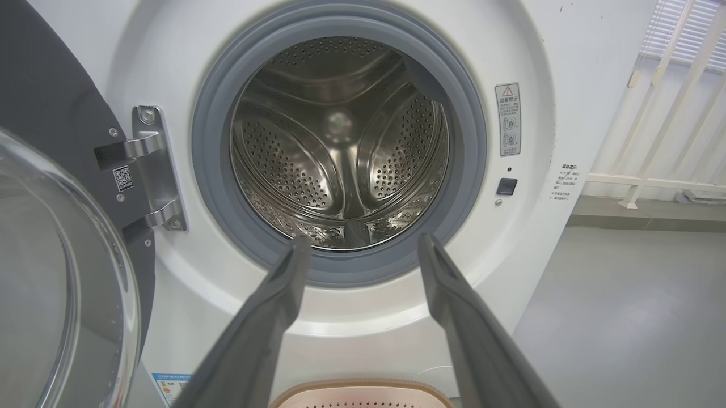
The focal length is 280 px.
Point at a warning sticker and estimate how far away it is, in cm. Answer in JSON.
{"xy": [507, 91], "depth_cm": 28.8}
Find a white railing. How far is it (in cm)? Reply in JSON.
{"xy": [669, 135], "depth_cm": 129.5}
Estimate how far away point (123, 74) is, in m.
0.237
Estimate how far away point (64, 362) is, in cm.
19.0
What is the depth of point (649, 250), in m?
1.138
